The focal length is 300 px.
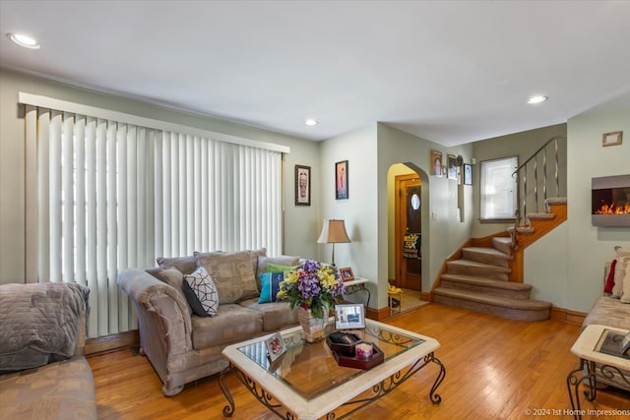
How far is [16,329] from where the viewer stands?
159cm

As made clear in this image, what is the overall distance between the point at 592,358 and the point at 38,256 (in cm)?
384

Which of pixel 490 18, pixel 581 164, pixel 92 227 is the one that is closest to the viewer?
pixel 490 18

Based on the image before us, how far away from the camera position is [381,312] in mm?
3785

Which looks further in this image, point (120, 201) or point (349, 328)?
point (120, 201)

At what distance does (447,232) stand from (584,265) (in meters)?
1.77

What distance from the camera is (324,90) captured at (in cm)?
277

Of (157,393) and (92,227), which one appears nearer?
(157,393)

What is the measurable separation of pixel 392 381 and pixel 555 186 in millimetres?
4994

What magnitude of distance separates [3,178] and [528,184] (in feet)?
22.4

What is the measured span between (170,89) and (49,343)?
2147 mm

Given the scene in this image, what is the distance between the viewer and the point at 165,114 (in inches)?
125

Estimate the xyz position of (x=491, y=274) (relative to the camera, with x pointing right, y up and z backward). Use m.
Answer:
(2.59, -0.95, -4.38)

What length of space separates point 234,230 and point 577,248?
4108mm

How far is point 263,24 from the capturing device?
6.01 feet

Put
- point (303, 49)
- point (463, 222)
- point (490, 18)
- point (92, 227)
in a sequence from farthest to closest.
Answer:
point (463, 222) → point (92, 227) → point (303, 49) → point (490, 18)

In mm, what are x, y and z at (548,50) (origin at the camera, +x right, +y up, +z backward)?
(1648, 1124, -2107)

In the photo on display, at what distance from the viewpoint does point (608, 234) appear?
10.9 feet

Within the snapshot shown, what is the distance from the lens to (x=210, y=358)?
7.50 ft

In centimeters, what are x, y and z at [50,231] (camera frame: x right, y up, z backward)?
(-223, -18, -253)

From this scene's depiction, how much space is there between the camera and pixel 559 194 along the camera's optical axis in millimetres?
4922

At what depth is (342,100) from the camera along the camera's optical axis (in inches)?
119

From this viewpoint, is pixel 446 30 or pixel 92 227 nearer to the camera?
pixel 446 30
